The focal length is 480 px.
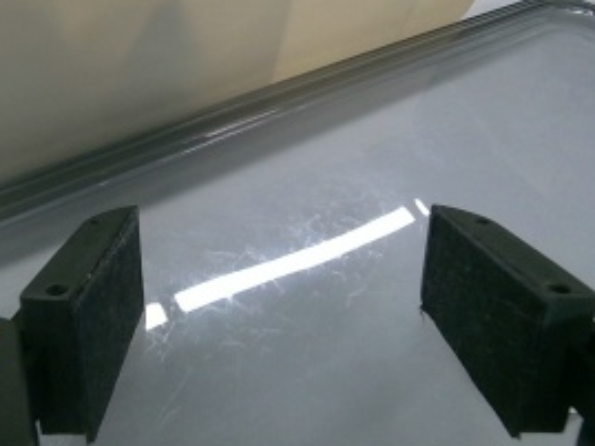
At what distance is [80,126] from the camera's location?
0.119 metres

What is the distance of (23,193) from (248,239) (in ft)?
0.203

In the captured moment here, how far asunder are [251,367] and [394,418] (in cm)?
3.4

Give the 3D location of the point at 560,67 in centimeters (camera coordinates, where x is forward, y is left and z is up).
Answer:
(20.2, -10.3, 6.2)

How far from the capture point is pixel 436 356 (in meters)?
0.124

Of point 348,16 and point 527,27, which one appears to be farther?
point 527,27

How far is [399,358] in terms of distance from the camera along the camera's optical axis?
12.2 cm

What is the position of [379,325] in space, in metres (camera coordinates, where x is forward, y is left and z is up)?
(0.125, -0.020, -0.026)

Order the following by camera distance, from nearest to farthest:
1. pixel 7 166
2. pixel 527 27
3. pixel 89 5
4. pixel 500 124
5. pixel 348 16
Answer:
pixel 89 5, pixel 7 166, pixel 348 16, pixel 500 124, pixel 527 27

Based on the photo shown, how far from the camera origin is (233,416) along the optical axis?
0.106 metres

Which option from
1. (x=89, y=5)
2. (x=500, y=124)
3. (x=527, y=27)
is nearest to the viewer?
(x=89, y=5)

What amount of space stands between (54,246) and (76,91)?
4.0 centimetres

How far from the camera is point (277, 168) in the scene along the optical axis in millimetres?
145

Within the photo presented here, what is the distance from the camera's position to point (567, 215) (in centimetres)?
15.9

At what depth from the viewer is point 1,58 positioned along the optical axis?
0.090 m

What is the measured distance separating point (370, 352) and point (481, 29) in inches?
5.83

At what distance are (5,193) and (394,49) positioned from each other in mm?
141

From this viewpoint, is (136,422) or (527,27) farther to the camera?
(527,27)

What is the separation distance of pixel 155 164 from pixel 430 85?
104mm

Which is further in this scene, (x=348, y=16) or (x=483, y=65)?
(x=483, y=65)

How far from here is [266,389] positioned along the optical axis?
11.0 centimetres

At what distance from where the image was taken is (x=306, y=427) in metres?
0.108

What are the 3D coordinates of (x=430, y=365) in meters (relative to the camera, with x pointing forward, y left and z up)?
(0.122, -0.032, -0.035)
